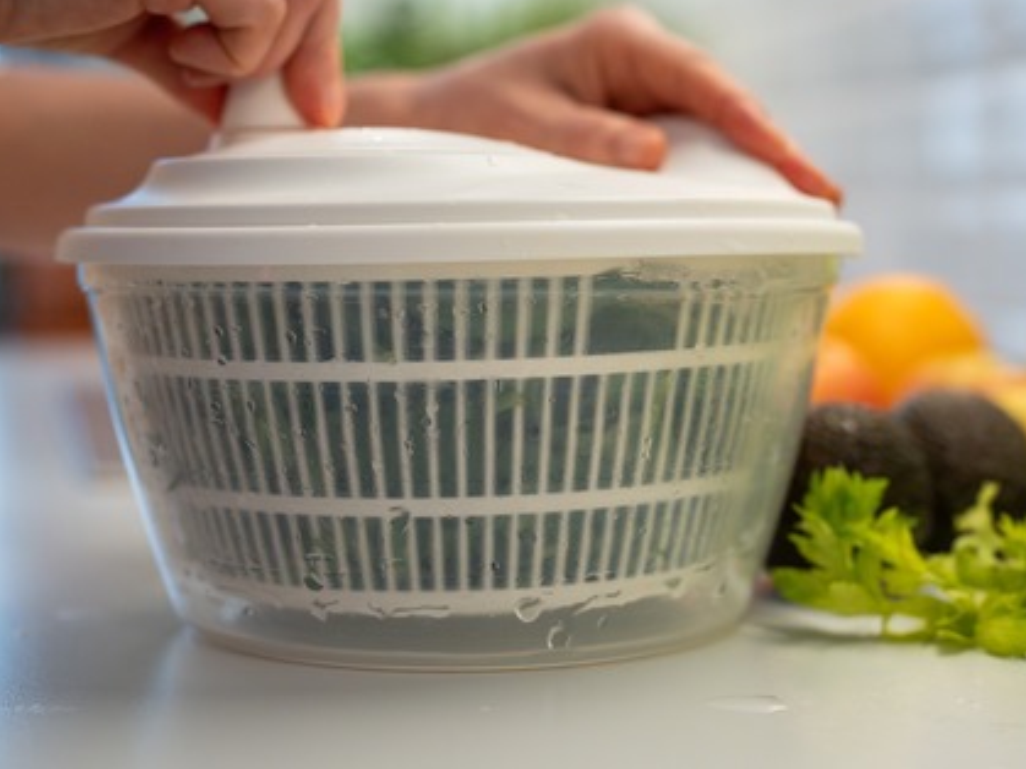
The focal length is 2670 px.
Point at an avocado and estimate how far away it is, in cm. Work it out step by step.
Location: (860, 456)
Edges: (767, 552), (912, 439)
Apparent span = √((912 − 767)² + (552 − 439)²) = 184 px
Real span ≈ 7.2 cm
Distance from the camera = focal length × real span / apparent span = 2670 × 7.2 / 184 = 104.5 cm
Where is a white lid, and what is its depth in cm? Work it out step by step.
Location: (454, 206)
Edges: (64, 236), (858, 236)
Apparent span = 858 − 64 = 794 px
Real span ≈ 26.4 cm
Distance from the camera = focal length × real span / apparent span = 2670 × 26.4 / 794 = 88.8 cm
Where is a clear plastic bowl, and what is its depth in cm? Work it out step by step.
Location: (464, 446)
Edges: (126, 454), (794, 446)
Apparent span = √((794 − 126)² + (454 − 446)²) = 668 px
Real span ≈ 22.6 cm
Distance from the camera = focal length × real span / apparent span = 2670 × 22.6 / 668 = 90.3 cm
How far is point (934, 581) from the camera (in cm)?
96.7
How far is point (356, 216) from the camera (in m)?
0.868
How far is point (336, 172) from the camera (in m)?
0.897
